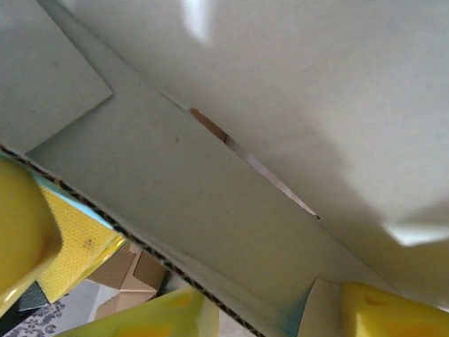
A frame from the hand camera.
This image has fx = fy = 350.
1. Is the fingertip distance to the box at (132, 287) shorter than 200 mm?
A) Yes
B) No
B
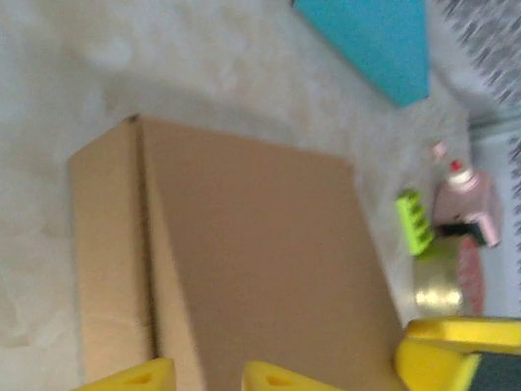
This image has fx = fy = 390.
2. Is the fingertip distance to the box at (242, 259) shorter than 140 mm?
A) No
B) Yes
B
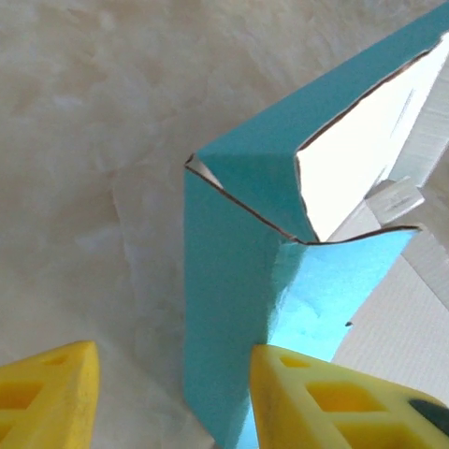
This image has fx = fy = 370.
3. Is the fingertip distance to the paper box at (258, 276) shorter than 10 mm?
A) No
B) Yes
A
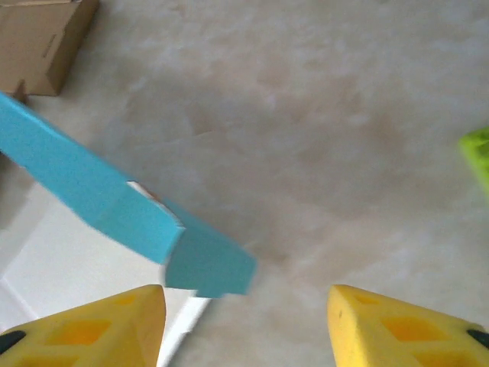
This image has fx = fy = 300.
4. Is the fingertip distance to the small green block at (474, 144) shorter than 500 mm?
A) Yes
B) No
A
